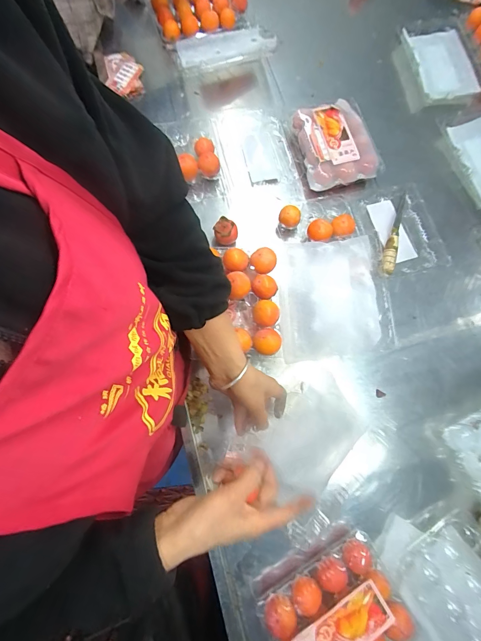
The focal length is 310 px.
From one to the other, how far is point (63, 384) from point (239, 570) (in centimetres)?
47.8

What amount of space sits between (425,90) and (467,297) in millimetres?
491

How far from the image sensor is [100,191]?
23.2 cm

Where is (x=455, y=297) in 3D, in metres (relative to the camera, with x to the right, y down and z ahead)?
(0.423, -0.045, 0.611)

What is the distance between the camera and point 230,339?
0.386 metres

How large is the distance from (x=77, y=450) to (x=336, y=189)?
0.657 metres

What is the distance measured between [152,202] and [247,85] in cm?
63.3

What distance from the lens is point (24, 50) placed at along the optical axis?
159mm

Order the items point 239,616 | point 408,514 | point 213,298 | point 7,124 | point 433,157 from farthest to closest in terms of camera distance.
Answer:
point 433,157 > point 408,514 > point 239,616 > point 213,298 > point 7,124

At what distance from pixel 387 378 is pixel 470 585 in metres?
0.309

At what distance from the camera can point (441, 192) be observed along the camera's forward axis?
2.178 feet

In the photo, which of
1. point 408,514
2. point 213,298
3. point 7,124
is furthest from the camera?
point 408,514

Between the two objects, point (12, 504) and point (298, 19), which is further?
point (298, 19)

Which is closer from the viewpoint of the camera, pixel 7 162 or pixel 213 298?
pixel 7 162

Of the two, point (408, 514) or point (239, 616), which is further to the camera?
point (408, 514)

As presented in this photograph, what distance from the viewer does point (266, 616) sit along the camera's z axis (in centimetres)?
43.0

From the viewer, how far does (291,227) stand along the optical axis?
0.612m

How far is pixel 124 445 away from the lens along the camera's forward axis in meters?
0.255

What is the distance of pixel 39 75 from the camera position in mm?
166

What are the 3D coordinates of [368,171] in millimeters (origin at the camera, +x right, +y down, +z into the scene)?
(260, -302, 631)

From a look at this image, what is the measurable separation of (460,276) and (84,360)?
0.695 metres

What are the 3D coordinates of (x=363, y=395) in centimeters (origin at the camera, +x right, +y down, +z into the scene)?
(22.2, 13.6, 56.1)

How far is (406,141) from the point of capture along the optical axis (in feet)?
2.319
